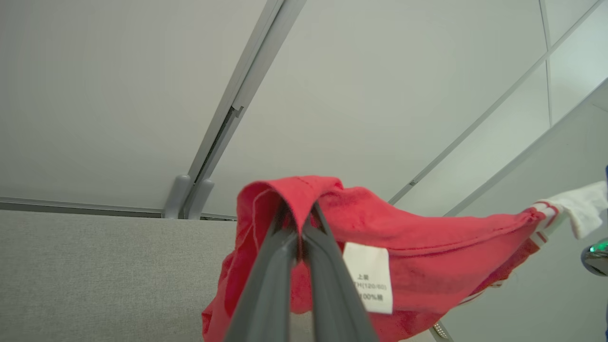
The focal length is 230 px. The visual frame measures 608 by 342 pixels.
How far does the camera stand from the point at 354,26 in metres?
0.563

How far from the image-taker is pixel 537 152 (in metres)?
0.910

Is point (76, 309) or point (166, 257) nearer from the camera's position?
point (76, 309)

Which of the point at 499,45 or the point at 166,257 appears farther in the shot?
the point at 499,45

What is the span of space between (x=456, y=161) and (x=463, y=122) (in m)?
0.178

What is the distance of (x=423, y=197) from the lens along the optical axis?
117.4 cm

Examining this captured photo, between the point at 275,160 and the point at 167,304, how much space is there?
530 mm

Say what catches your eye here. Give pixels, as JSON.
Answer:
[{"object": "white tag", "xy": [367, 278]}]

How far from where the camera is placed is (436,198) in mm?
1140

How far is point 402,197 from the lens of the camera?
1241mm

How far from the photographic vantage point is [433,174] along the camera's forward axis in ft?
3.743

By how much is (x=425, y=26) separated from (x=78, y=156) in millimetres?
943

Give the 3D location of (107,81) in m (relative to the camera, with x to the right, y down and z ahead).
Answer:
(-0.387, -0.195, 0.434)

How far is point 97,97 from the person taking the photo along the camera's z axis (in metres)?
0.445

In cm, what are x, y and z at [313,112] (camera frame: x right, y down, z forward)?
(2.7, -20.5, 69.5)

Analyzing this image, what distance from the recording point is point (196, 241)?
1.302 ft

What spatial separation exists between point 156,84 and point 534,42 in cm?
129.3

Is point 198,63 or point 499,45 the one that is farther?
point 499,45
